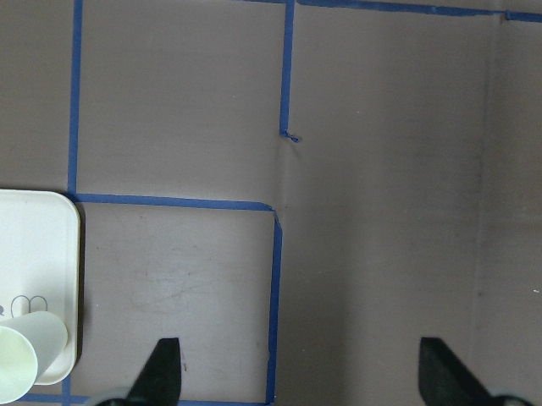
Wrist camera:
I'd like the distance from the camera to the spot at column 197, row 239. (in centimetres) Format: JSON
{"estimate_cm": 46.1}
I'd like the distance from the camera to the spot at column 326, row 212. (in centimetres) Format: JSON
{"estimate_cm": 46.4}
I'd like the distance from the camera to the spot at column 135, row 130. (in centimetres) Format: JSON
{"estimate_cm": 45.4}
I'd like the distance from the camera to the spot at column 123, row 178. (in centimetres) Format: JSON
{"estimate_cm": 45.6}
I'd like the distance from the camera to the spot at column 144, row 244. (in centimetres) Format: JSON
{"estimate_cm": 46.0}
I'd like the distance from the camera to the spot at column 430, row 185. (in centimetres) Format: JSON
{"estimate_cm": 46.6}
